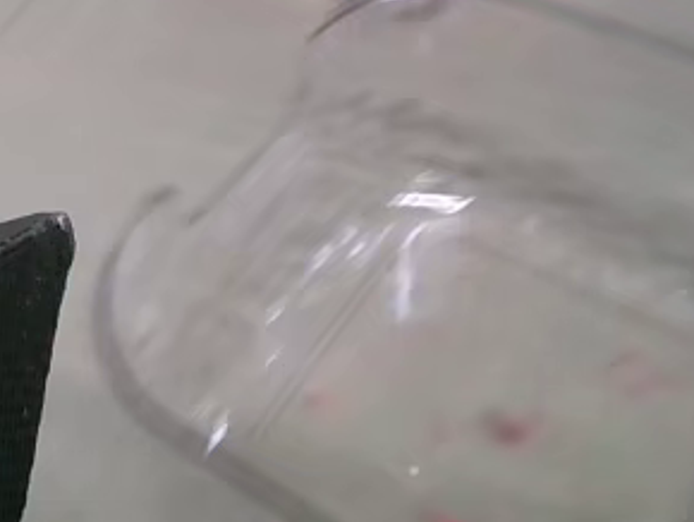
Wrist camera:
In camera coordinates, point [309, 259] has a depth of 27.8 cm.
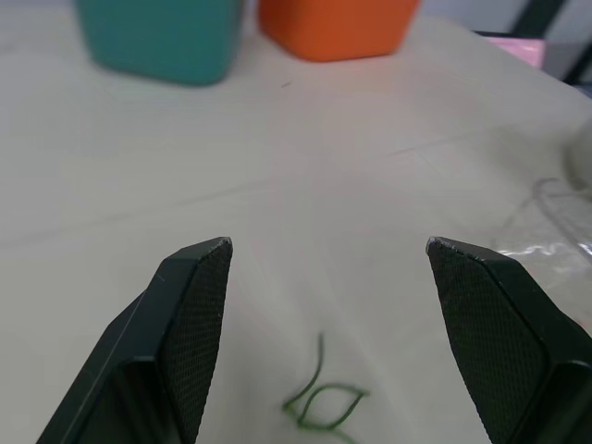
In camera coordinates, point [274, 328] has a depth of 21.5 cm.
